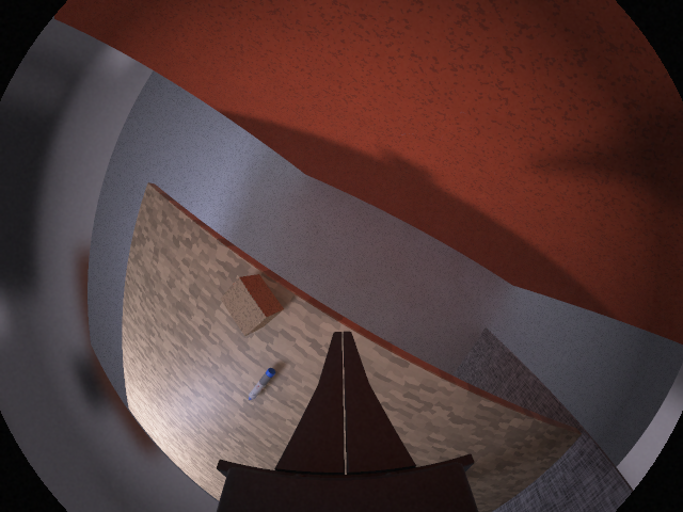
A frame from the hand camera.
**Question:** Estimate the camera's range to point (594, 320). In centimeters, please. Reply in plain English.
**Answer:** Point (594, 320) sits 86.2 centimeters from the camera.

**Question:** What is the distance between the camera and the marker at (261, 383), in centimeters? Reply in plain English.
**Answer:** The range from the camera to the marker at (261, 383) is 38.1 centimeters.

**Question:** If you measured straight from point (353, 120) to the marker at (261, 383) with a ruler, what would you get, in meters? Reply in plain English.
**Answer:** As the crow flies, point (353, 120) to the marker at (261, 383) is 0.493 meters.

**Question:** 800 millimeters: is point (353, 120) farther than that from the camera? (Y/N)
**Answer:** N

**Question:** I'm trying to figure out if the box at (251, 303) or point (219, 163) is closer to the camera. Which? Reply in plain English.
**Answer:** Of the box at (251, 303) and point (219, 163), the one in front from the camera's view is the box at (251, 303).

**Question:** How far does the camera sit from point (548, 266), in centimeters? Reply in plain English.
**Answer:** Measured from the camera, point (548, 266) is 41.2 centimeters away.

